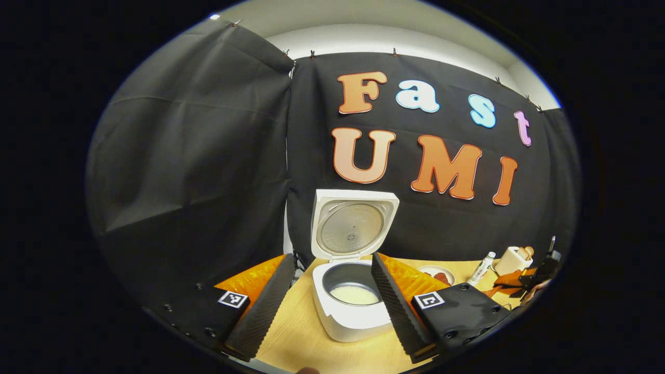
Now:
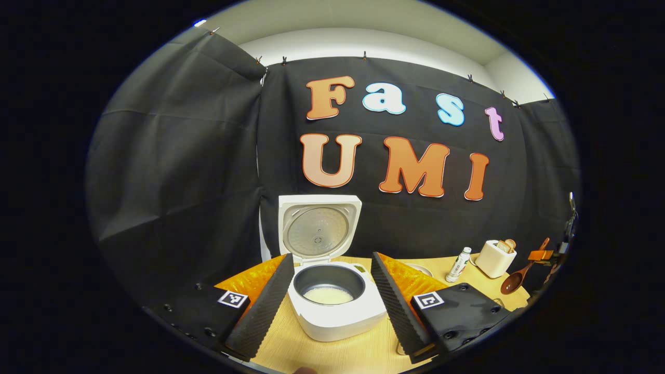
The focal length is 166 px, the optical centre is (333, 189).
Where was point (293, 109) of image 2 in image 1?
[324, 102]
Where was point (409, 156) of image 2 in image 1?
[442, 155]
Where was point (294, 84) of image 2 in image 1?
[325, 78]
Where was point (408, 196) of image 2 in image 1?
[439, 197]
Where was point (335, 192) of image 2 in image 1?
[372, 188]
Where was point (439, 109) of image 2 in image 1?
[472, 110]
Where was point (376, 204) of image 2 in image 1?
[407, 203]
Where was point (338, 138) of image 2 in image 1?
[372, 133]
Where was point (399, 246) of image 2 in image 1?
[426, 248]
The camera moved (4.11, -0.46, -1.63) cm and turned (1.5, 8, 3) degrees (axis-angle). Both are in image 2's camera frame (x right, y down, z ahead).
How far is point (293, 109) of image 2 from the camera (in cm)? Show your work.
Match in image 1: (324, 102)
Lens distortion: too large to triangulate
Depth by eye ≈ 84.6 cm
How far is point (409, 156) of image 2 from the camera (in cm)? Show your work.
Match in image 1: (442, 155)
Lens distortion: too large to triangulate
Depth by eye ≈ 74.8 cm
